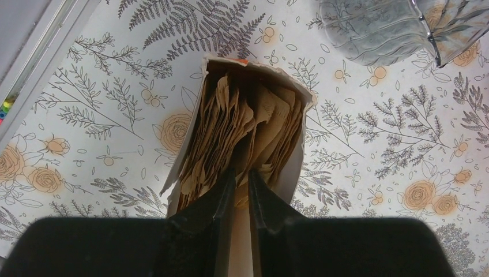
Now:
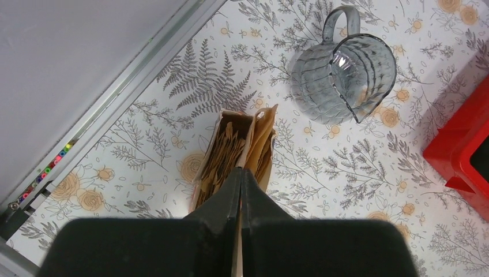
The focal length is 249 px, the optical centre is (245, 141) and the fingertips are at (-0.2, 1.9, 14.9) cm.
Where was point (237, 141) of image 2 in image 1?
[237, 113]
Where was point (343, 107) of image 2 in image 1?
[413, 39]
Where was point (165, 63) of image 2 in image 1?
out of view
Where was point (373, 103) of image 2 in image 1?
[469, 29]
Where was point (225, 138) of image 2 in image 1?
[215, 109]
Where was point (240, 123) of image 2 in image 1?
[240, 71]
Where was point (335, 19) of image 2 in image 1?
out of view
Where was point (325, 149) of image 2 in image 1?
[363, 101]
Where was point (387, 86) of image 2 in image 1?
out of view
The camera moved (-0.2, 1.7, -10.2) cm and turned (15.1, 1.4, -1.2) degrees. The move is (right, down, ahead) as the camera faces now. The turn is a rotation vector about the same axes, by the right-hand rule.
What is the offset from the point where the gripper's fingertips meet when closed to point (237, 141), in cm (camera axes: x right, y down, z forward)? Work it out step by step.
Same point in image 1: (237, 113)
Lens distortion: small
Without the rotation = (237, 113) rotated by (-15.1, -1.4, 1.2) degrees = (231, 179)
Parallax in y = 179 − 141 = 38 px
Pixels from centre = 179 − 141 = 38 px
Depth = (focal length × move down − pixels from centre × move ahead) ÷ parallax = (249 × 1.7 − 38 × (-10.2)) ÷ 38 = (423.3 − (-387.6)) ÷ 38 = 810.9 ÷ 38 = 21.3 cm
Right of the camera = (x − centre x) × depth ÷ focal length = (237 − 245) × 21.3 ÷ 249 = -0.7 cm
Down from the camera = (y − centre y) × depth ÷ focal length = (141 − 141) × 21.3 ÷ 249 = 0.0 cm
From the fingertips = (right, down, depth) − fingertips = (-0.7, 0.0, 21.3) − (-0.2, 1.9, 14.9) = (-0.5, -1.9, 6.4) cm
Between the fingers? no
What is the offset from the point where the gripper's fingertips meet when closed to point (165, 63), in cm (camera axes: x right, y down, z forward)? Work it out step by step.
Same point in image 1: out of view, so can't triangulate
Depth ≈ 32.7 cm
Right of the camera ≈ -10.7 cm
Down from the camera ≈ -10.2 cm
From the fingertips = (right, down, depth) − fingertips = (-10.7, -10.2, 32.7) − (-0.2, 1.9, 14.9) = (-10.5, -12.1, 17.8) cm
Between the fingers? no
